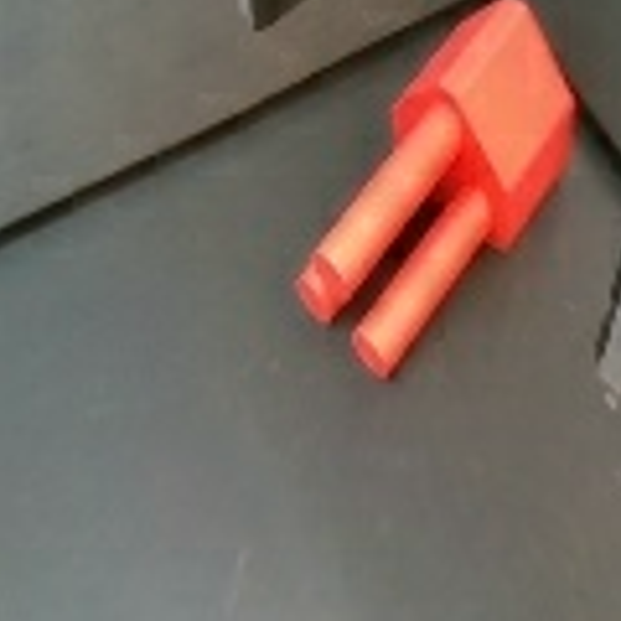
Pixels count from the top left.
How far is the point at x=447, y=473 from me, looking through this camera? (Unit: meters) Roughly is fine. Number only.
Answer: 0.26
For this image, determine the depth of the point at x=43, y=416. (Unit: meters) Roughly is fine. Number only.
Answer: 0.28
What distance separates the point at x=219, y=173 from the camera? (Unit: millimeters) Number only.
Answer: 327
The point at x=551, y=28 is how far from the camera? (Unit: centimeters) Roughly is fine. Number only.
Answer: 33
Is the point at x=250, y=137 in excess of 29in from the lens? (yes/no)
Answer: No.
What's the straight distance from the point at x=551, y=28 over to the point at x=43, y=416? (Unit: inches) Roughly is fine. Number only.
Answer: 9
